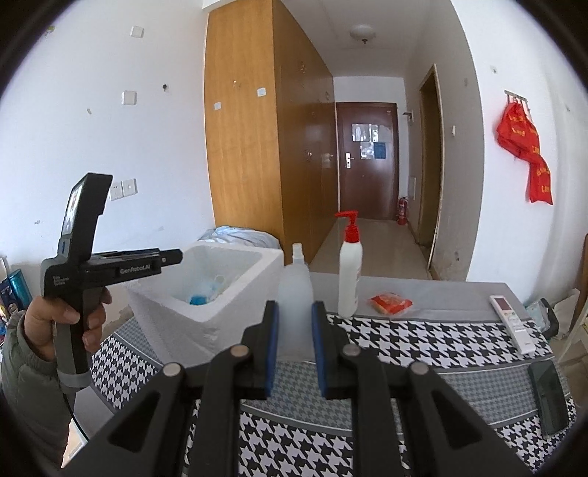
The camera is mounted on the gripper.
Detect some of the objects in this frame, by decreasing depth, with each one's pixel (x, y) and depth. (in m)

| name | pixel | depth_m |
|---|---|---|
| red fire extinguisher | [403, 202] | 3.298 |
| brown door | [368, 132] | 3.225 |
| brown door | [431, 179] | 2.233 |
| wooden wardrobe | [270, 116] | 1.271 |
| red snack packet | [388, 303] | 0.411 |
| white red pump bottle | [351, 251] | 0.374 |
| white foam box | [177, 330] | 0.212 |

